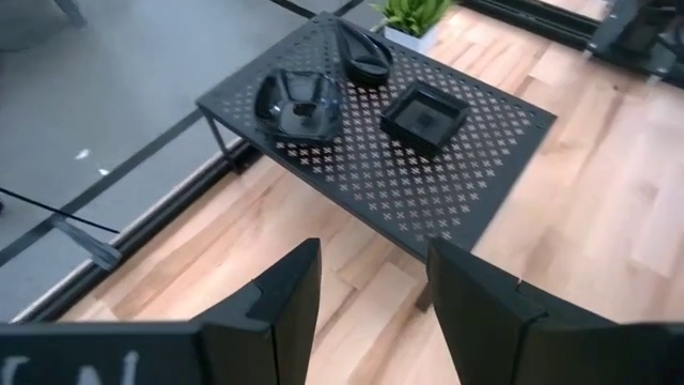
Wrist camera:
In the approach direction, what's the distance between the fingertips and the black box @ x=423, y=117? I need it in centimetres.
approximately 23.8 cm
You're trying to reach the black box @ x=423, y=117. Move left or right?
right
